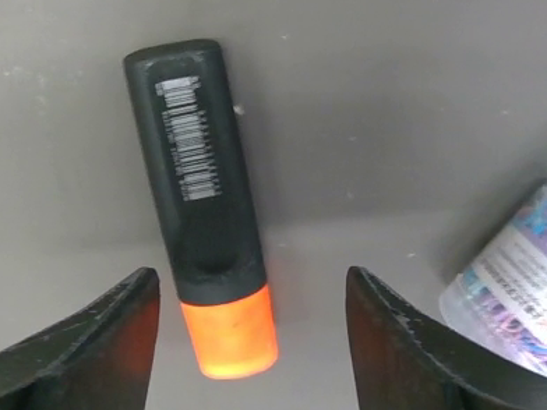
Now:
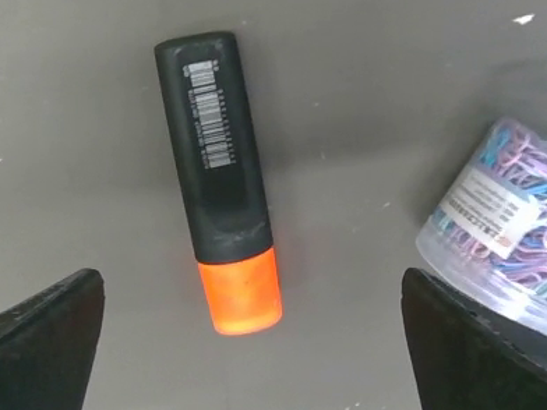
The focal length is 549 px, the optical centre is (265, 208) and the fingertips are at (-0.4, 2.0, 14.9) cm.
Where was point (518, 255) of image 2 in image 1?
out of view
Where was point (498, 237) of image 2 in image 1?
[541, 320]
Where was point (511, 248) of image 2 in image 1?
out of view
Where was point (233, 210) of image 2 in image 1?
[219, 248]
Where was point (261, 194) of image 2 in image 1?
[253, 231]
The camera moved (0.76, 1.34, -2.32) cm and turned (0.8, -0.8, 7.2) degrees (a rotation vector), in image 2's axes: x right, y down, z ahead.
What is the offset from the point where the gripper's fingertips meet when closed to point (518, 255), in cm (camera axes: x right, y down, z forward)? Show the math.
In image 1: out of view, so can't triangulate
Depth by eye ≈ 16.7 cm
Right of the camera = (x − centre x) × depth / focal length = (518 − 265) × 16.7 / 549 = 7.7 cm
Down from the camera = (y − centre y) × depth / focal length = (255 − 208) × 16.7 / 549 = 1.4 cm
Offset = (right, down, depth) − fingertips = (7.7, 1.4, 16.7) − (-0.4, 2.0, 14.9) = (8.1, -0.6, 1.8) cm
Between the fingers? no
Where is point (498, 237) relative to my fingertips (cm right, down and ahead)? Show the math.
In image 1: (541, 320)
Lens distortion: small
With the camera's turn undone = (541, 320) rotated by (-0.8, 0.8, -7.2) degrees = (564, 292)
Disparity in x = 564 − 498 = 66 px
Pixels from centre = 564 − 265 = 299 px
Depth = (focal length × move right − pixels from centre × move ahead) / disparity = (549 × 0.76 − 299 × (-2.32)) / 66 = (417.24 − (-693.68)) / 66 = 1110.92 / 66 = 16.8 cm
Right of the camera = (x − centre x) × depth / focal length = (498 − 265) × 16.8 / 549 = 7.1 cm
Down from the camera = (y − centre y) × depth / focal length = (237 − 208) × 16.8 / 549 = 0.9 cm
Offset = (right, down, depth) − fingertips = (7.1, 0.9, 16.8) − (-0.4, 2.0, 14.9) = (7.5, -1.1, 1.9) cm
Between the fingers? no
